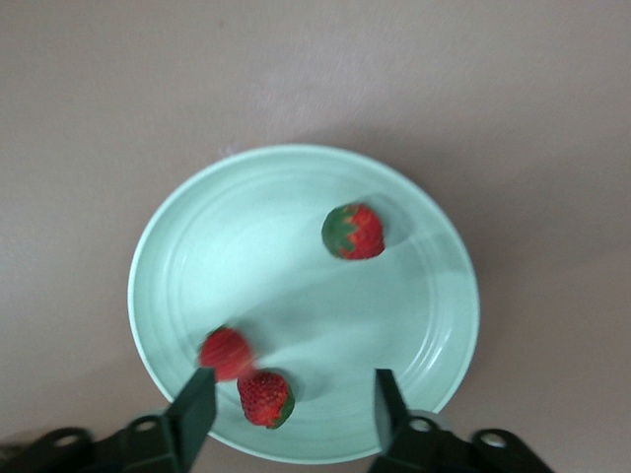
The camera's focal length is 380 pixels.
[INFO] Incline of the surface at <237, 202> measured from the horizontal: 23 degrees
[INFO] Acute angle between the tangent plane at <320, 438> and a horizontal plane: 38 degrees
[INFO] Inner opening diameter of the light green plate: 188 mm
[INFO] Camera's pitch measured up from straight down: 16 degrees
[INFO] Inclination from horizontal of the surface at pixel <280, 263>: 1 degree
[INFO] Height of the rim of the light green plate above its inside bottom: 23 mm
